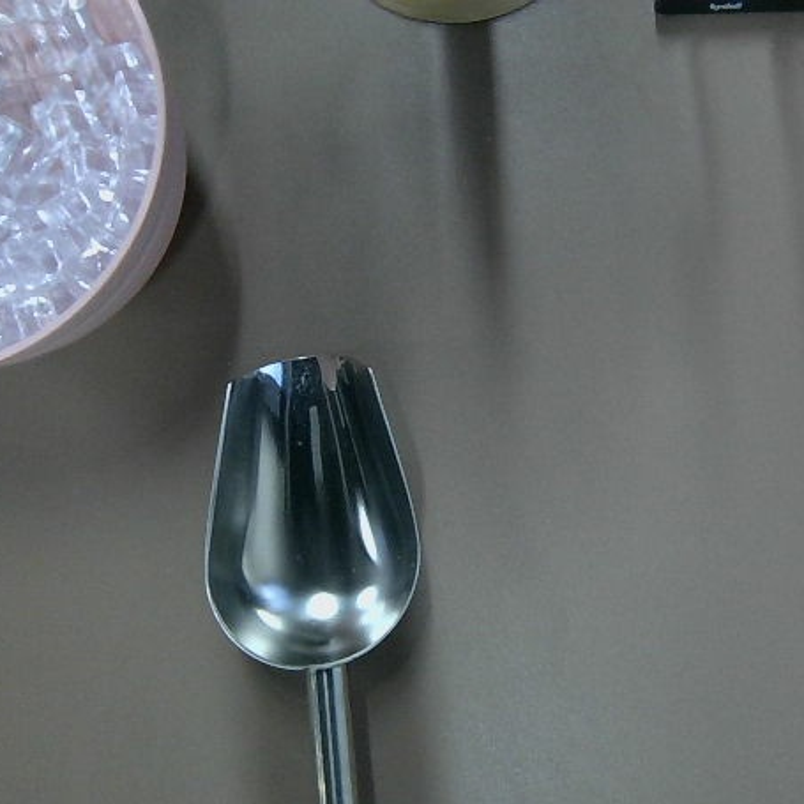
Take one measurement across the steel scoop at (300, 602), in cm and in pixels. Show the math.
True size ≈ 9.0 cm
Edges: (209, 602), (410, 602)
Size in the image = 410 - 209 = 201 px
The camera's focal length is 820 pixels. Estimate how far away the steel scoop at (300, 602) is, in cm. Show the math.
Distance = focal length * true size / size in the image = 820 * 9.0 / 201 = 36.7 cm
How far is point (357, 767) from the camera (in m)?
0.40
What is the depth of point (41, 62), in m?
0.37
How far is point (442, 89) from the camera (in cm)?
41.5
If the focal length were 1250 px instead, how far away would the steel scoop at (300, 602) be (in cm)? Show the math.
Distance = focal length * true size / size in the image = 1250 * 9.0 / 201 = 56.0 cm
